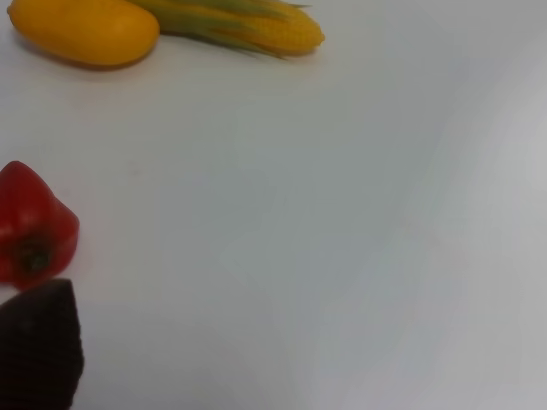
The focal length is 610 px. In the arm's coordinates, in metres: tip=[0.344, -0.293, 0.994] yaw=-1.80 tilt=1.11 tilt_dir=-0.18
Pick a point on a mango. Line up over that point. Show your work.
Mango: at (83, 22)
Where the gripper would land: below the picture
Gap right in the picture ≈ -0.188 m
Gap up in the picture ≈ 0.334 m
Picture right, in the arm's axes = (cos(yaw), sin(yaw)) = (cos(-1.80), sin(-1.80)) = (-0.227, -0.974)
Picture up, in the arm's axes = (-sin(yaw), cos(yaw)) = (0.974, -0.227)
Move = gap right * picture right + gap up * picture up = -0.188 * (-0.227, -0.974) + 0.334 * (0.974, -0.227) = (0.368, 0.107) m
Target = tip + move = (0.344, -0.293) + (0.368, 0.107) = (0.712, -0.186) m
Length of the move = sqrt(0.368^2 + 0.107^2) = 0.383 m
Already lined up (within 0.02 m)? 0.383 >= 0.02, so no
